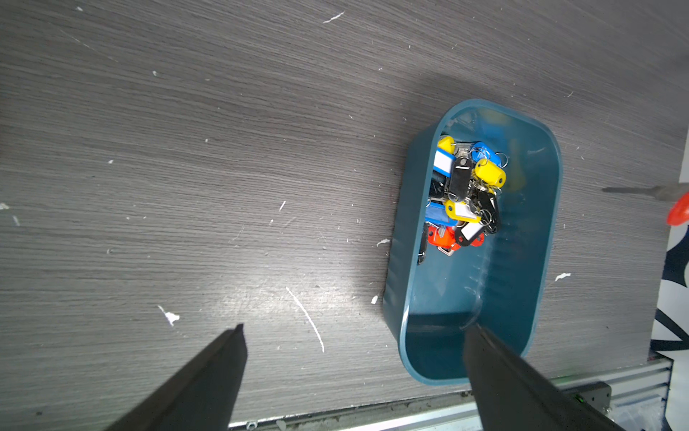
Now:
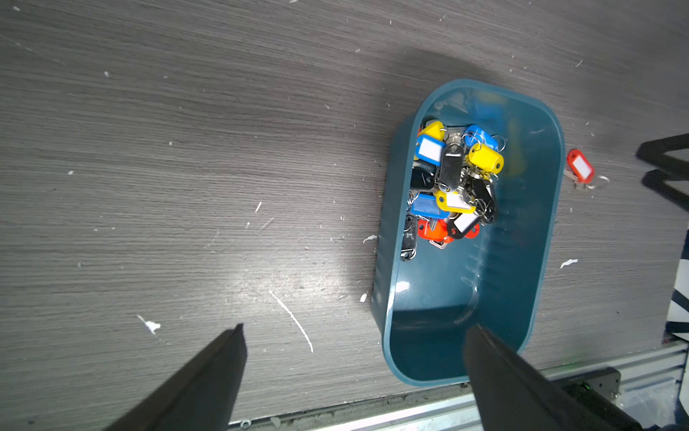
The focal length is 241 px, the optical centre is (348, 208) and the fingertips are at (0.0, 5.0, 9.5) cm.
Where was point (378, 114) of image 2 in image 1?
[395, 127]
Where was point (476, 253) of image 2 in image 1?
[479, 262]
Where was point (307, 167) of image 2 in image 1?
[329, 171]
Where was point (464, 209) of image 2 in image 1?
[471, 219]
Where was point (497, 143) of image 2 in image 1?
[500, 159]
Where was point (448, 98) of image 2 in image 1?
[459, 116]
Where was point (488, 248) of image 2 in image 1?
[491, 257]
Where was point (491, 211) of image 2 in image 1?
[494, 222]
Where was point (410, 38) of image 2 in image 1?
[426, 62]
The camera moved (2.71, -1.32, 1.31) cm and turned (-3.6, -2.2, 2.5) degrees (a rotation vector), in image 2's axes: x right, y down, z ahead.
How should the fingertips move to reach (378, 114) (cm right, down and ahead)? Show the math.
Same point in image 1: (395, 127)
Lens distortion: small
With the camera's turn undone = (395, 127) rotated by (3.6, 2.2, -2.5) degrees = (402, 107)
Disparity in x = 402 − 378 = 24 px
Pixels from centre = 402 − 348 = 54 px
Depth = (focal length × move right − pixels from centre × move ahead) / disparity = (241 × 2.71 − 54 × 1.31) / 24 = (653.11 − 70.74) / 24 = 582.37 / 24 = 24.3 cm
Right of the camera ≈ 2.9 cm
Down from the camera ≈ -8.8 cm
Offset = (right, down, depth) − fingertips = (2.9, -8.8, 24.3) − (0.0, 5.0, 9.5) = (2.9, -13.8, 14.8) cm
Between the fingers? no
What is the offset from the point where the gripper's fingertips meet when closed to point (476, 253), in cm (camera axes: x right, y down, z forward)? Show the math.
Same point in image 1: (479, 262)
Lens distortion: small
With the camera's turn undone = (479, 262) rotated by (3.6, 2.2, -2.5) degrees = (492, 241)
Disparity in x = 492 − 476 = 16 px
Pixels from centre = 492 − 348 = 144 px
Depth = (focal length × move right − pixels from centre × move ahead) / disparity = (241 × 2.71 − 144 × 1.31) / 16 = (653.11 − 188.64) / 16 = 464.47 / 16 = 29.0 cm
Right of the camera ≈ 15.3 cm
Down from the camera ≈ 5.0 cm
Offset = (right, down, depth) − fingertips = (15.3, 5.0, 29.0) − (0.0, 5.0, 9.5) = (15.3, 0.0, 19.5) cm
Between the fingers? no
